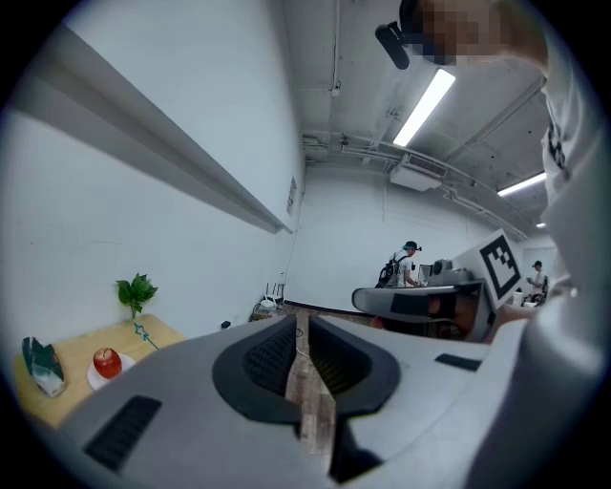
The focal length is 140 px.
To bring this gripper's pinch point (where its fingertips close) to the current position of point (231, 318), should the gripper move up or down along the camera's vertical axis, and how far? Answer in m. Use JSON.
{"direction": "down", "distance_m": 0.681}

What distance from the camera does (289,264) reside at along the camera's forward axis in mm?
3012

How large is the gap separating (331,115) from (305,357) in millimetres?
3375

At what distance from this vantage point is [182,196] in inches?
23.16

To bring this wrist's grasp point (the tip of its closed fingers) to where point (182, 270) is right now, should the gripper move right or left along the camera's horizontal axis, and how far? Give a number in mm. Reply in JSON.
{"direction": "left", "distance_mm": 691}

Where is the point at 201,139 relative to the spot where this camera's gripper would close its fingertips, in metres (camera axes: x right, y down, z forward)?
(-0.440, -0.491, 0.338)

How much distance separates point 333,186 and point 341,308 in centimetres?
269.4

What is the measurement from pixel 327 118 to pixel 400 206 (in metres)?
2.47

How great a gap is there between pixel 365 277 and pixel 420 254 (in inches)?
60.27

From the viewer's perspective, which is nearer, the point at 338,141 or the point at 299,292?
the point at 338,141

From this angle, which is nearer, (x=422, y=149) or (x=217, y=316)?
(x=217, y=316)

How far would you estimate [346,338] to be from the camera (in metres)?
0.07

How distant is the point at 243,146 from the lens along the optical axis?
29.80 inches

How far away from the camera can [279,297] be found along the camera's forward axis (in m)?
2.09

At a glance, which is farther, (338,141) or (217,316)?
(338,141)

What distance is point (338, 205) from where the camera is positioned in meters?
3.06

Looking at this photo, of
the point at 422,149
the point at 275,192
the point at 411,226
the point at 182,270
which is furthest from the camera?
the point at 411,226

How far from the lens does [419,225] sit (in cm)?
295.2

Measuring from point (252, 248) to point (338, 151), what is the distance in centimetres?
262.5

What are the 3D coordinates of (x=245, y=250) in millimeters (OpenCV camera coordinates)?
(-608, 64, 1416)

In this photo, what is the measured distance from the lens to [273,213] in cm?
157.5

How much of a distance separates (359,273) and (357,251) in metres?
0.47

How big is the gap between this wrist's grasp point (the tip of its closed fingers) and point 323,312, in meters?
3.17

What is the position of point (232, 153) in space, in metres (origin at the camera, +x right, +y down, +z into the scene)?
(-0.404, -0.507, 0.674)

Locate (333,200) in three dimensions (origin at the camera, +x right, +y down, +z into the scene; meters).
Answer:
(0.627, -0.981, 3.073)

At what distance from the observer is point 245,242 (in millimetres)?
1390

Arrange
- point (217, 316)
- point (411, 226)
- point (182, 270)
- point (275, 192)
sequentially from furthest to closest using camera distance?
point (411, 226)
point (275, 192)
point (217, 316)
point (182, 270)
